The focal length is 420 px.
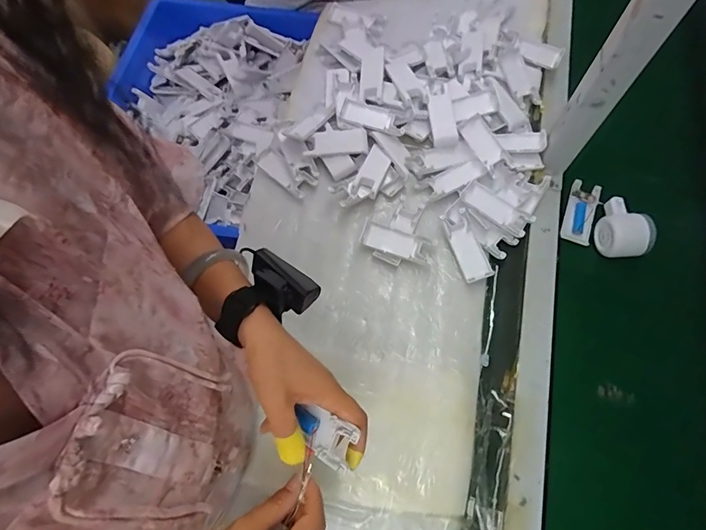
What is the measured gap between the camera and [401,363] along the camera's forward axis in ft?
1.74

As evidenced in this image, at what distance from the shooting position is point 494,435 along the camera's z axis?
0.50m

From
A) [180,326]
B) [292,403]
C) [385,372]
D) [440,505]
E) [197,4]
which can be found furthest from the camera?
[197,4]

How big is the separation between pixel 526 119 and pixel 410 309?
0.35 m

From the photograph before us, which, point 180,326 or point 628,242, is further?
point 628,242

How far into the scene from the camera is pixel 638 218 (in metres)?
0.56

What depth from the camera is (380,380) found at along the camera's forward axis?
1.743 feet

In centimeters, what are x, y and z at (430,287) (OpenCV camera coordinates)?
(10.5, 3.0, 56.5)

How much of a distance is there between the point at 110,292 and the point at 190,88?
0.74 meters

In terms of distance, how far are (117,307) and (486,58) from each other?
0.68 metres

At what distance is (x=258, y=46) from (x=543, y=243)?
0.70 meters

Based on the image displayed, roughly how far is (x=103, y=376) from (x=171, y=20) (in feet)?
2.97

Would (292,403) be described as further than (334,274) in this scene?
No

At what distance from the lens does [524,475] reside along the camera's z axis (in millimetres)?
485

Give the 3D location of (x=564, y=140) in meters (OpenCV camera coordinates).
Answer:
(0.298, -0.175, 0.586)

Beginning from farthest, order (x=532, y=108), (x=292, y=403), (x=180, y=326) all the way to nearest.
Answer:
(x=532, y=108) > (x=292, y=403) > (x=180, y=326)

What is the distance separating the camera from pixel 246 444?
1.511ft

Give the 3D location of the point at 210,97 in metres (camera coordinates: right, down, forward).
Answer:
(-0.296, -0.348, 0.866)

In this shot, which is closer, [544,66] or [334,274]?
[334,274]

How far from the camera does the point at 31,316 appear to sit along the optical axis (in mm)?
202

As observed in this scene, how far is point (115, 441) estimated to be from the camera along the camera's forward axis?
248mm

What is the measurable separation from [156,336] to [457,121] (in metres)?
0.53

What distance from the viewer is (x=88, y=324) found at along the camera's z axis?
242mm
